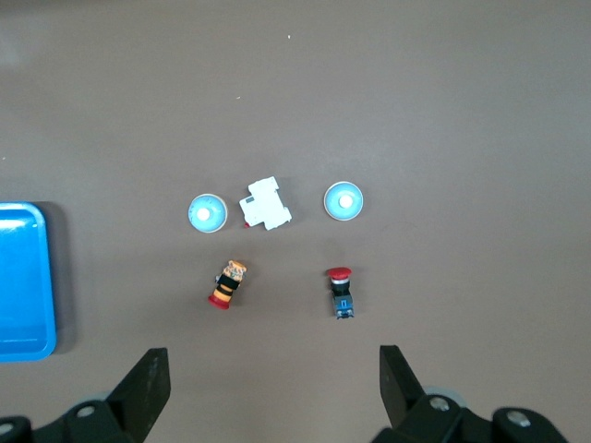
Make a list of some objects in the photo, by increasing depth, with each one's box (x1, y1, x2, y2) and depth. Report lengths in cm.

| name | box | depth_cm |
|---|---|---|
| light blue round disc | [188, 194, 228, 233] | 55.7 |
| white toy car | [239, 176, 292, 230] | 56.2 |
| light blue round disc | [324, 182, 363, 221] | 56.9 |
| toy figurine with red hat | [327, 267, 355, 319] | 57.5 |
| toy figurine with red hat | [209, 260, 247, 310] | 57.7 |
| blue plastic tray | [0, 202, 56, 362] | 61.0 |

